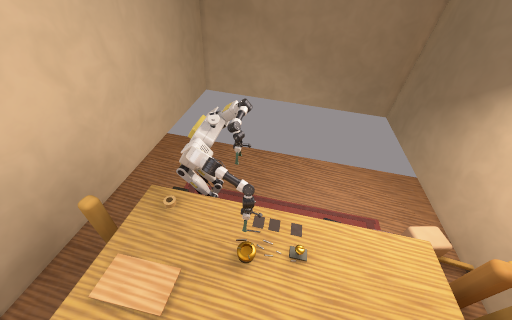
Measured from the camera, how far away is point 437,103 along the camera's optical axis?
345.5 centimetres

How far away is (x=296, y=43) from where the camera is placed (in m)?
4.485

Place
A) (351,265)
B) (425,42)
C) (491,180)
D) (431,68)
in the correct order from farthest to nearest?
(425,42)
(431,68)
(491,180)
(351,265)

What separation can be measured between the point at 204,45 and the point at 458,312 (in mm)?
5536

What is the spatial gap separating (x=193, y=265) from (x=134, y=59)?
2.755 m

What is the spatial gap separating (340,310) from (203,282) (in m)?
0.882

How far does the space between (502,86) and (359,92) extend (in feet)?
8.414

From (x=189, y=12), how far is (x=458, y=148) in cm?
486.4

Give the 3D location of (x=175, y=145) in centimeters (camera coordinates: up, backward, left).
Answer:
(25.3, -378.1, 140.5)

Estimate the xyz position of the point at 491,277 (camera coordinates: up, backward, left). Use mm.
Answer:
(-847, -1561, -1698)

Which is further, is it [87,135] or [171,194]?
[87,135]

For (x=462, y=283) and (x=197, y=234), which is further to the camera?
(x=462, y=283)

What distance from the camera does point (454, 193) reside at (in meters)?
2.824

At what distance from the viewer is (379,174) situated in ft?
11.831

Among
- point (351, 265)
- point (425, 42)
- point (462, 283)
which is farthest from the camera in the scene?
point (425, 42)

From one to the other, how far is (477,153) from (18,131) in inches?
183.78

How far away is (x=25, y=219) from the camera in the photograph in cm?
192.6

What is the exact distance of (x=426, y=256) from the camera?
1661 mm

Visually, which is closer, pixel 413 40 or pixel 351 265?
pixel 351 265

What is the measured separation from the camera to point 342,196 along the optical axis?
3186 millimetres

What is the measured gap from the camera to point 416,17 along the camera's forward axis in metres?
3.860

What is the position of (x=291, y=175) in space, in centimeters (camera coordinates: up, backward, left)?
(-24.6, -343.6, -56.3)

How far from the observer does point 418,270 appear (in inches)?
62.00
